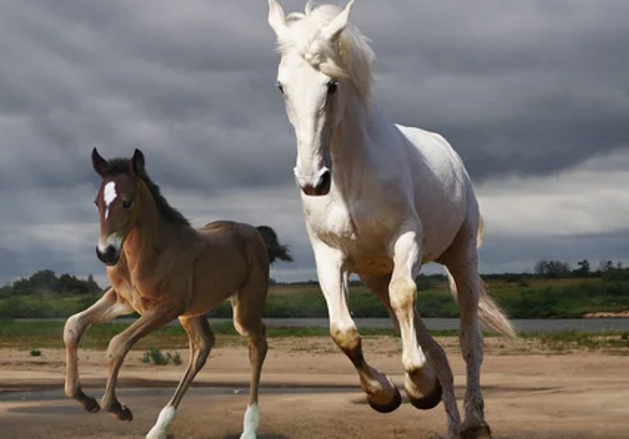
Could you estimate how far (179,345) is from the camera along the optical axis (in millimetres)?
30091

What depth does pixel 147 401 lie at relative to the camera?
13617 mm

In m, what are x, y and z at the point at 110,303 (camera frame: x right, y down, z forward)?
(-1.95, 0.80, 10.56)

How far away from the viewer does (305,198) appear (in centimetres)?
777

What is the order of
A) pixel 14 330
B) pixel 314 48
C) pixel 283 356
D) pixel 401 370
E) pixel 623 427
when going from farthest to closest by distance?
pixel 14 330 → pixel 283 356 → pixel 401 370 → pixel 623 427 → pixel 314 48

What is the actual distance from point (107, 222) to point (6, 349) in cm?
1843

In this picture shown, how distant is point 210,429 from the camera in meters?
11.2

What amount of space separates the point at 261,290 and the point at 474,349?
269 cm

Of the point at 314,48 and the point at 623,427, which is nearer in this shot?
the point at 314,48

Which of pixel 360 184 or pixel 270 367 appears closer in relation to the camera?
pixel 360 184

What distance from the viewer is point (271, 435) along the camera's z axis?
1085 cm

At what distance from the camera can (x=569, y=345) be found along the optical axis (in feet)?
90.2

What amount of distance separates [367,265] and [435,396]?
104cm

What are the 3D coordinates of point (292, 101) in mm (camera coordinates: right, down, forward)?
(-141, -750, 7062)

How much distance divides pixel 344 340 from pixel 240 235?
432 cm

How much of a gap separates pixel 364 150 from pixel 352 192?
31cm

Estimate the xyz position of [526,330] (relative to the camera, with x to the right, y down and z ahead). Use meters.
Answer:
(7.26, 3.81, 38.31)

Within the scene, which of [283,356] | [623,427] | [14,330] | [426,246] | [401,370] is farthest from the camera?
[14,330]

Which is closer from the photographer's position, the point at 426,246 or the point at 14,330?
the point at 426,246

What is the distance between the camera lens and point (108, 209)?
33.1ft

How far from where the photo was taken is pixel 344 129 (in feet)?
25.0

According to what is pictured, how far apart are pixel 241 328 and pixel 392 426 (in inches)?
71.9

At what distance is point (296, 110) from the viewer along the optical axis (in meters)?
7.02
